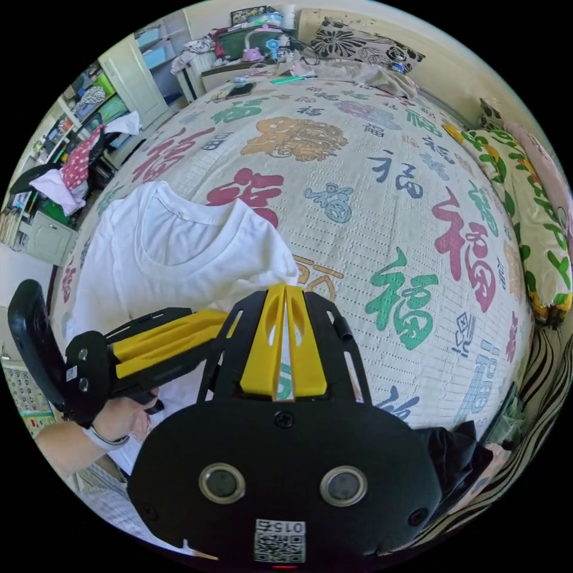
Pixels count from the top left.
what is distance of pixel (142, 249) to the camera
Reply in plain English.
=> Around 7.5 inches.
Give the depth of pixel (190, 377) relative to the camera. Reply in plain English.
=> The camera is 6.3 inches from pixel (190, 377).
depth check: pixel (345, 397) beyond pixel (280, 159)? Write 1 for yes and 0 for no.
=> 0
Quick one: depth of pixel (426, 366)? Reply in plain English.
=> I'd estimate 5.8 inches.
what is distance of pixel (408, 181) to the camera
Reply in plain English.
=> Its depth is about 7.8 inches.
Depth estimate for pixel (215, 247), please. Reply in plain English.
=> About 7.3 inches.
So how far is pixel (190, 377) from pixel (215, 247)? Reply in plain English.
=> 6.2 inches or so.
